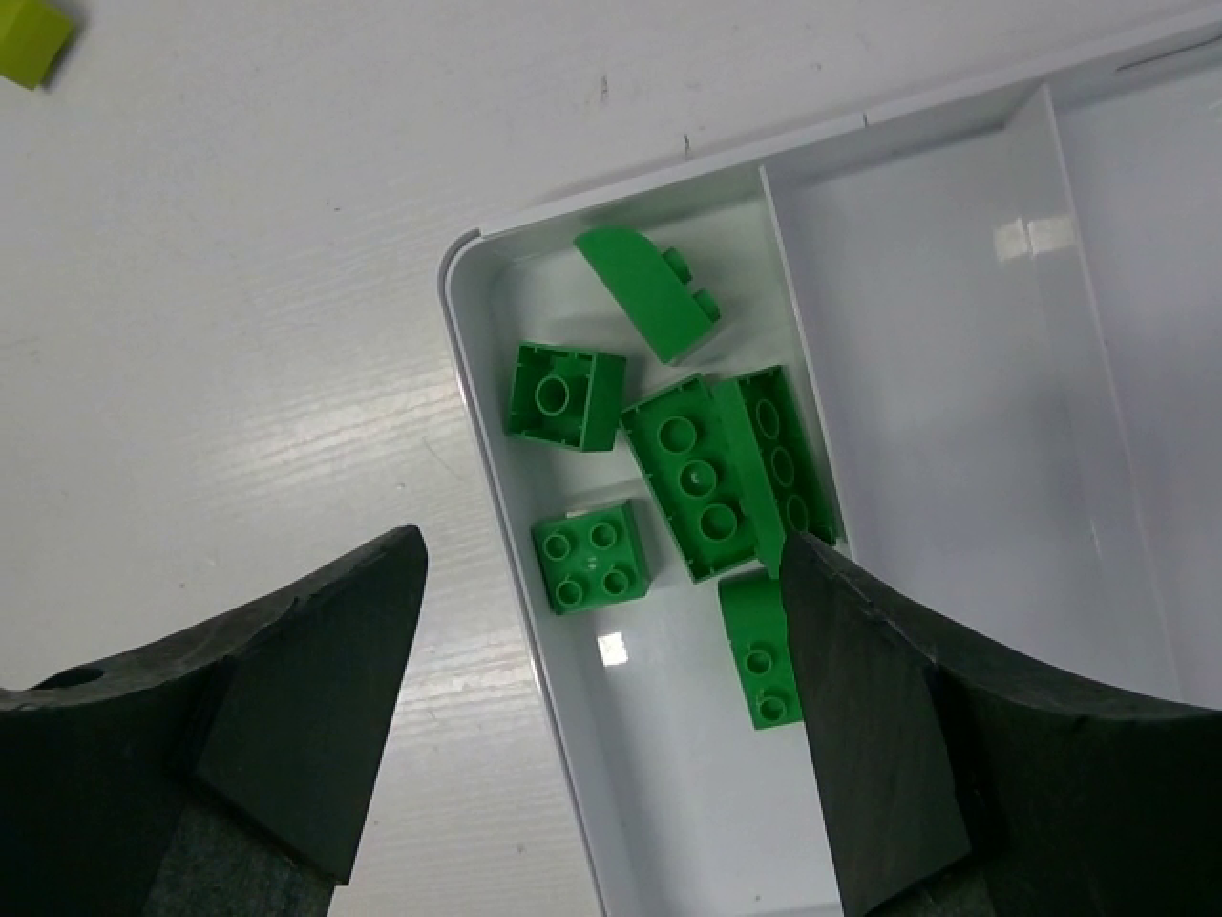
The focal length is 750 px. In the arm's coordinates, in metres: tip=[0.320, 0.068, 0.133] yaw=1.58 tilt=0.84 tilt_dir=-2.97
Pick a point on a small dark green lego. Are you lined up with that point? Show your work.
Small dark green lego: at (592, 554)
Where the gripper would land, going straight down: (671, 493)
Gap right in the picture: about -0.024 m
Gap up in the picture: about -0.020 m
Picture right, in the arm's axes = (cos(yaw), sin(yaw)) = (cos(1.58), sin(1.58)) = (-0.009, 1.000)
Picture up, in the arm's axes = (-sin(yaw), cos(yaw)) = (-1.000, -0.009)
Move = gap right * picture right + gap up * picture up = -0.024 * (-0.009, 1.000) + (-0.020) * (-1.000, -0.009) = (0.020, -0.024) m
Target = tip + move = (0.320, 0.068) + (0.020, -0.024) = (0.340, 0.044) m
Length of the move = sqrt(0.020^2 + (-0.024)^2) = 0.031 m
Lined up (within 0.02 m)? 0.031 >= 0.02, so no
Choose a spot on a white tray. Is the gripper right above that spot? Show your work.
White tray: at (978, 266)
Where the gripper would land, going straight down: (671, 493)
Gap right in the picture: about 0.099 m
Gap up in the picture: about 0.074 m
Picture right, in the arm's axes = (cos(yaw), sin(yaw)) = (cos(1.58), sin(1.58)) = (-0.009, 1.000)
Picture up, in the arm's axes = (-sin(yaw), cos(yaw)) = (-1.000, -0.009)
Move = gap right * picture right + gap up * picture up = 0.099 * (-0.009, 1.000) + 0.074 * (-1.000, -0.009) = (-0.075, 0.098) m
Target = tip + move = (0.320, 0.068) + (-0.075, 0.098) = (0.245, 0.166) m
Length of the move = sqrt((-0.075)^2 + 0.098^2) = 0.123 m
Lined up (within 0.02 m)? 0.123 >= 0.02, so no
